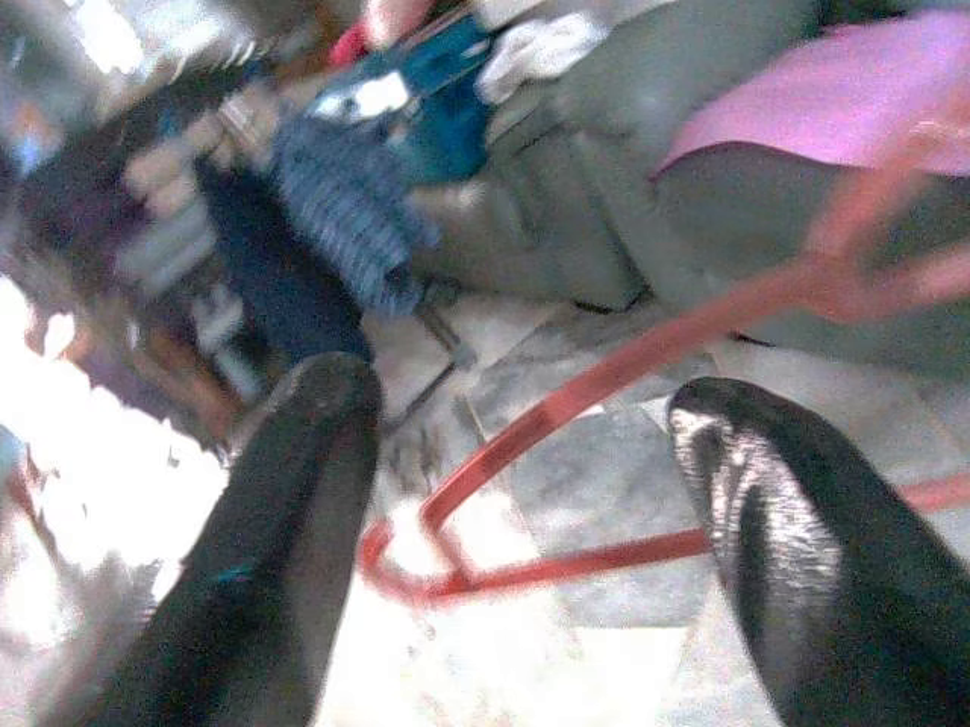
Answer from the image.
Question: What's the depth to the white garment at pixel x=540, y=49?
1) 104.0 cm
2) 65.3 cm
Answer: 1

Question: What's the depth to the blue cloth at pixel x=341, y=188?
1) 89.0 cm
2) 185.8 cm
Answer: 1

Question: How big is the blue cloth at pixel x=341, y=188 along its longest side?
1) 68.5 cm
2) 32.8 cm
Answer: 2

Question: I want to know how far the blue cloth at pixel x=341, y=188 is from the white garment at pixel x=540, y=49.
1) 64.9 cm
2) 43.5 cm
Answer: 2

